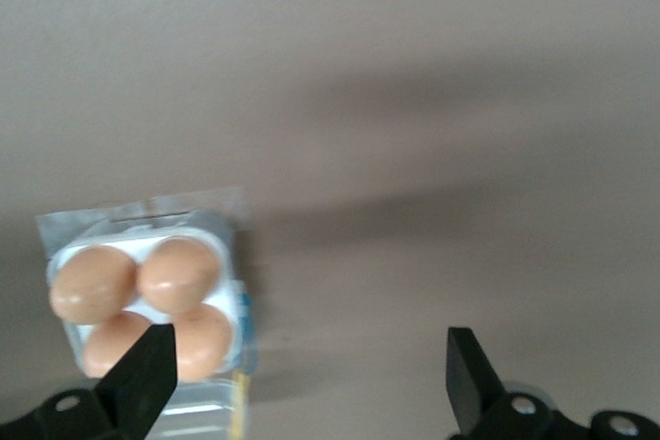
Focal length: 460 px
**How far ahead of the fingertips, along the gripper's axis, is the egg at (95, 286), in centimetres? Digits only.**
8.8

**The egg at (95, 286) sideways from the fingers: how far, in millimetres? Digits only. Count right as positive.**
-126

